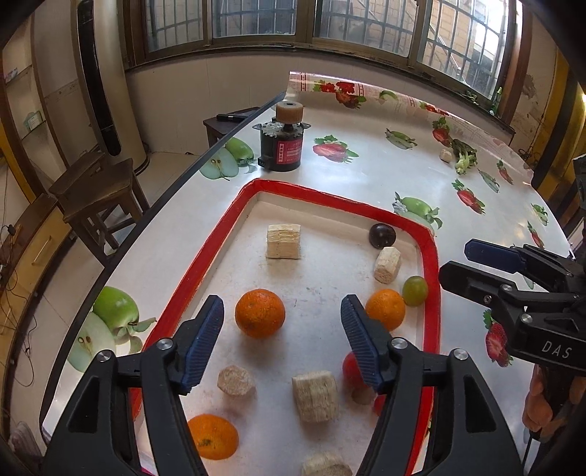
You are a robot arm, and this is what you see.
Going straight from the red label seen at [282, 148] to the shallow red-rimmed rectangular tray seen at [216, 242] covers 0.151 metres.
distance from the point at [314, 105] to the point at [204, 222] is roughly 0.410 metres
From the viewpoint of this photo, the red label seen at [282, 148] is 0.268 metres away.
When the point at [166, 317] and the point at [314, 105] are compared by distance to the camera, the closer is the point at [166, 317].
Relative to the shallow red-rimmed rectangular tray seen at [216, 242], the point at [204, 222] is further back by 0.034 metres.
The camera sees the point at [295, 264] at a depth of 0.204 metres.
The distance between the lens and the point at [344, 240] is 0.224 metres.
